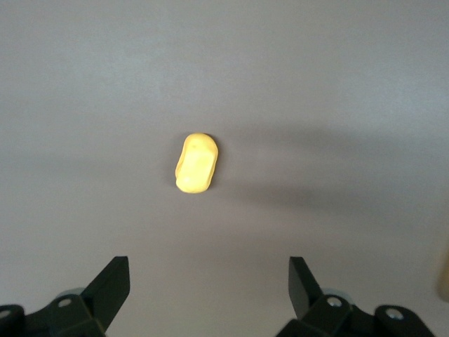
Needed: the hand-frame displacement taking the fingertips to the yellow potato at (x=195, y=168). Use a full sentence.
In the tool frame, the yellow potato at (x=195, y=168) is offset from the fingertips by 1.3 inches to the left, 1.9 inches up and 8.5 inches forward.

